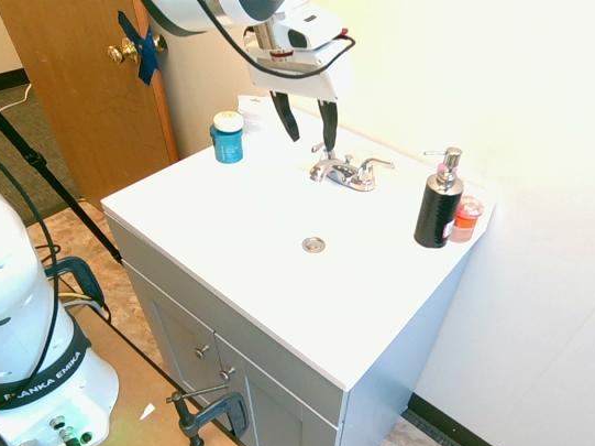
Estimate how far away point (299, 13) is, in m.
0.596
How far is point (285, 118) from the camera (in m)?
0.755
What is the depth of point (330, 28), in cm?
58.8
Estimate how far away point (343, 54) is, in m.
0.609
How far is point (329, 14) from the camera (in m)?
0.596
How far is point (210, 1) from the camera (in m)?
0.514
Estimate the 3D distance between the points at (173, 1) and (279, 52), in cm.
16.0
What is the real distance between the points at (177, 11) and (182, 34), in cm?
4.7
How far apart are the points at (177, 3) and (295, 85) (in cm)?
20.1
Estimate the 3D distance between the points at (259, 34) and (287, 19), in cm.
5.4
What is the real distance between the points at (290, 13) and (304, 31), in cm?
4.1
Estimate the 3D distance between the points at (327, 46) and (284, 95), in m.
0.151
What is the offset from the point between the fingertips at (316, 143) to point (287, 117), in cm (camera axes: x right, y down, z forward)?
-4.9, -4.3, -1.0
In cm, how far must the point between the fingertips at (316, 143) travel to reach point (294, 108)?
7.0
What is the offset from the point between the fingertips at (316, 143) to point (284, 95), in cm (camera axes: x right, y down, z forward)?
-5.3, -7.2, -3.2
